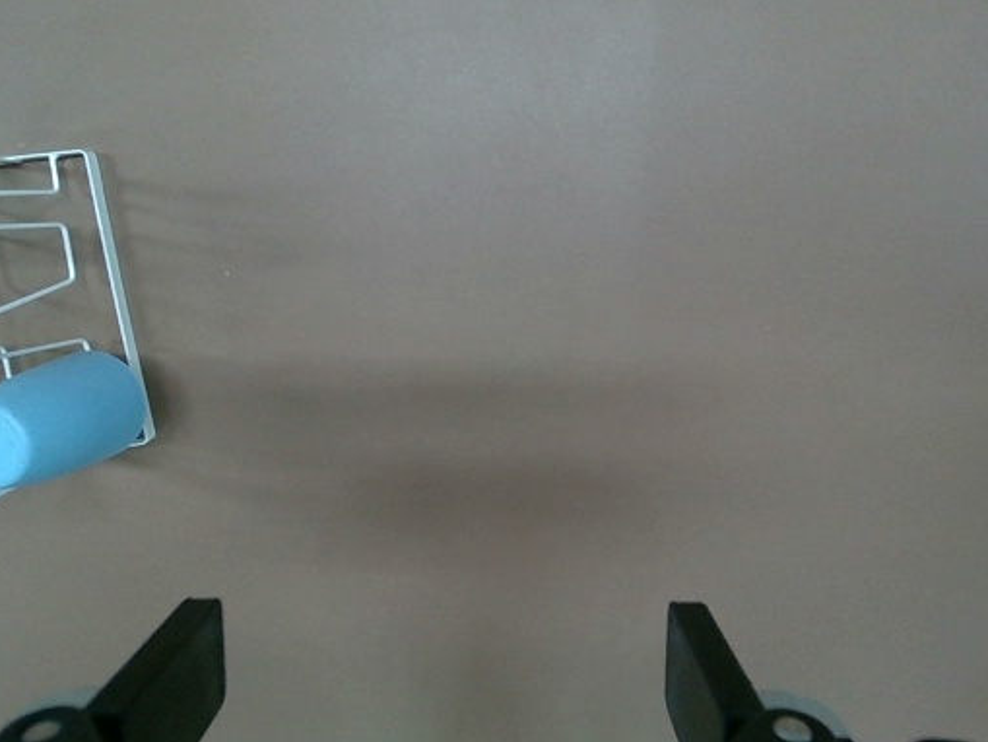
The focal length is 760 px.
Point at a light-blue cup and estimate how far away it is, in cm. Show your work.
Pixel: (70, 412)
Opposite edges: (28, 371), (62, 474)
Size in pixels = √((62 - 28)² + (474 - 371)²) = 108 px
Real size ≈ 7.0 cm
Depth = focal length × real size / size in pixels = 760 × 7.0 / 108 = 49.3 cm
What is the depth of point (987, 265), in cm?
57.1
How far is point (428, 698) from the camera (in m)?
0.642
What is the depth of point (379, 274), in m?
0.573
